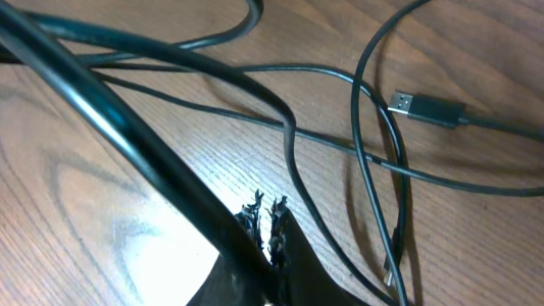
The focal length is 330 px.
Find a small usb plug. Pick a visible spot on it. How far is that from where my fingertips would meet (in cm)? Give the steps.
Where the fingertips would meet: pixel (254, 242), depth ≈ 9.5 cm
Small usb plug: pixel (436, 111), depth ≈ 19.8 cm
Forward = object depth − fingertip depth = 19.8 − 9.5 = 10.3 cm
Right of the fingertips ≈ 10.9 cm
Down from the fingertips ≈ -4.0 cm
Straight-line distance = √(forward² + right² + down²) = √(10.3² + 10.9² + (-4.0)²) = 15.5 cm
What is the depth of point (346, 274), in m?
0.209
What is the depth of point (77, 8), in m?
0.306
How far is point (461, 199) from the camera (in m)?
0.194
